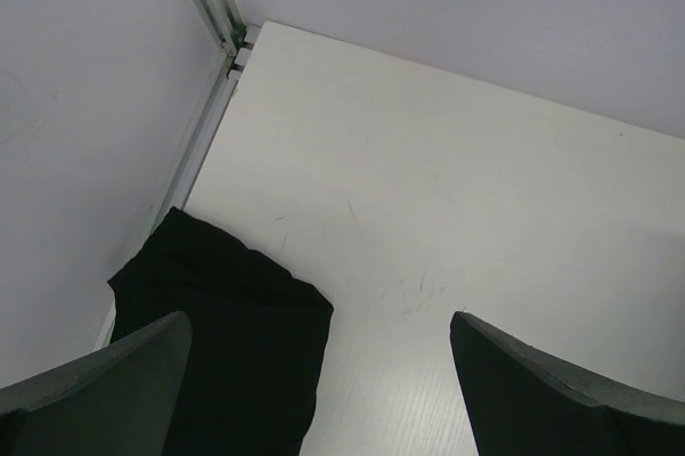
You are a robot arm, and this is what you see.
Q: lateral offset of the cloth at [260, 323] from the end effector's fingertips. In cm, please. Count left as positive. +5.5
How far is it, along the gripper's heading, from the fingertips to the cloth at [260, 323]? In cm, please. 13.8
